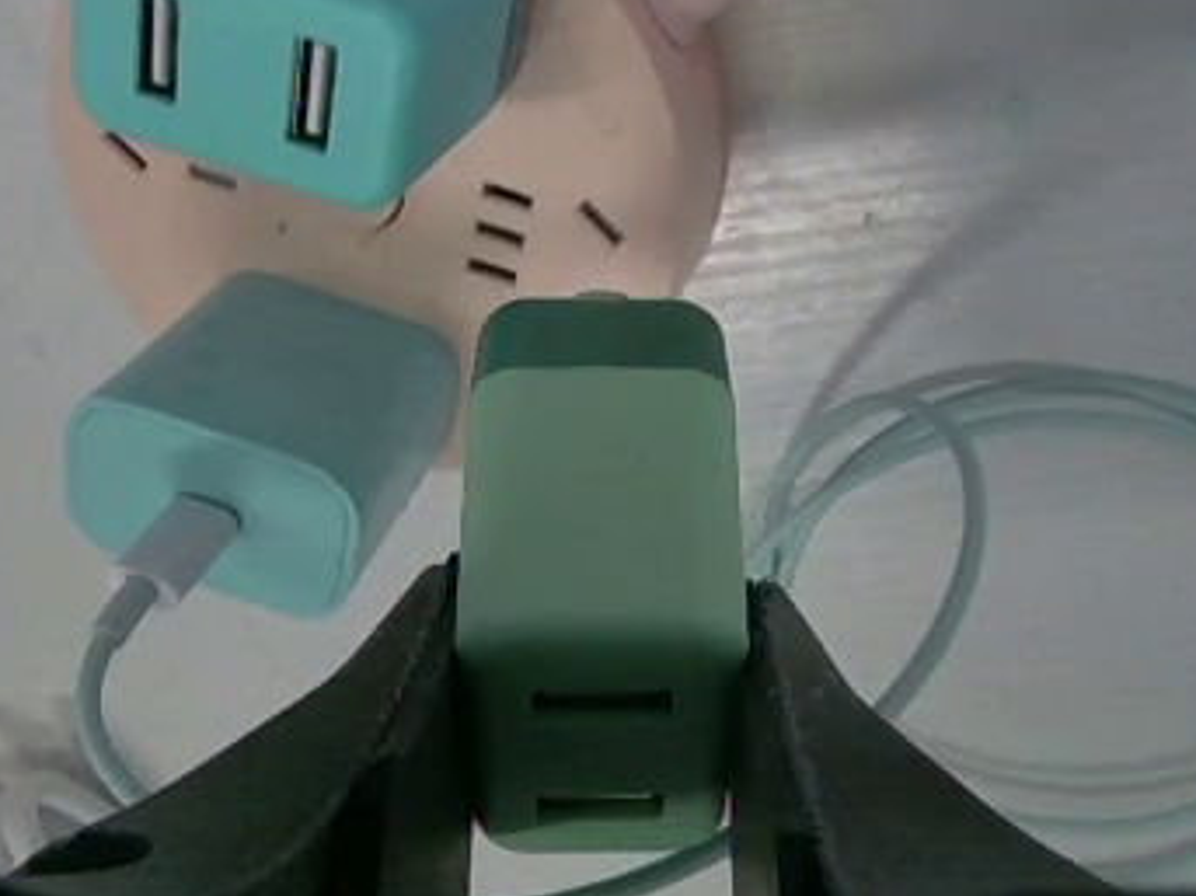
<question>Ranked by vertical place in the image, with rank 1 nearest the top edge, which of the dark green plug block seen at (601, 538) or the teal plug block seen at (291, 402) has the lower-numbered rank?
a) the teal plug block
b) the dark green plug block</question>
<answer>a) the teal plug block</answer>
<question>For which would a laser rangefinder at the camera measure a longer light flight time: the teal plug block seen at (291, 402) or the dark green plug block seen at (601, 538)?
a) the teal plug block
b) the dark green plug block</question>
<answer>a) the teal plug block</answer>
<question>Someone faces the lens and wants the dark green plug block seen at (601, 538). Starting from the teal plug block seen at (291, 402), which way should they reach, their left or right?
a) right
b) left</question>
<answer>b) left</answer>
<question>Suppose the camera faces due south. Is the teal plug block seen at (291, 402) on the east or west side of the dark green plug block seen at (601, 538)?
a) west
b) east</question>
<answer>b) east</answer>
